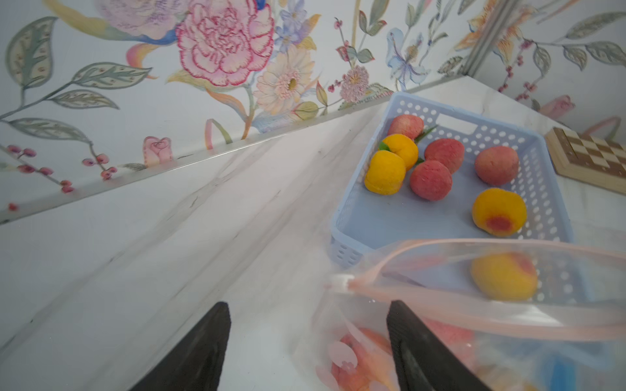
camera to the spot at pixel [291, 93] distance pls
I need it in inches. Leave out the unit. 17.6
I'm trying to tell which is farther from the camera, the spot at pixel [333, 145] or the spot at pixel [492, 117]. spot at pixel [492, 117]
Depth-wise, which is further back, the spot at pixel [555, 35] or the spot at pixel [458, 231]? spot at pixel [555, 35]
Calculate the distance from the spot at pixel [333, 145] to the spot at pixel [96, 282]. I need it in inches. Leave out the unit. 15.7
Please tell me the depth of the spot at pixel [105, 317] as seen from the camera. I need it in inches. Leave out the unit. 9.6
Let me know the depth of the spot at pixel [96, 282]. I need it in inches. Leave out the unit. 10.4
